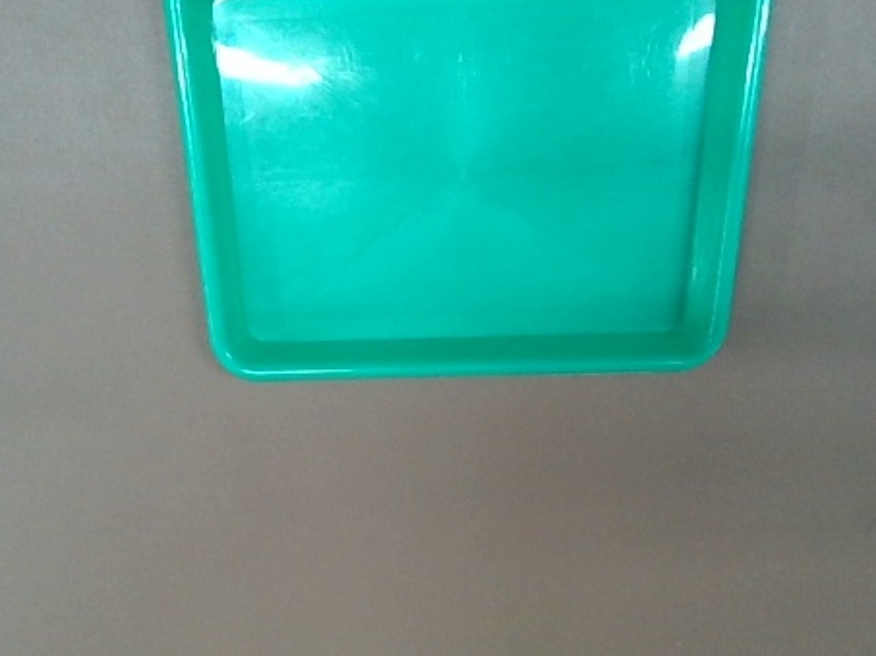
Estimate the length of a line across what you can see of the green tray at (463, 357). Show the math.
Actual span: about 33.7 cm
Opposite edges: (186, 170), (749, 170)
Span in pixels = 749 - 186 = 563 px
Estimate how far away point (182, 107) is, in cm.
43.8
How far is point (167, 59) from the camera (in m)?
0.448
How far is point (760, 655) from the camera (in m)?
0.620
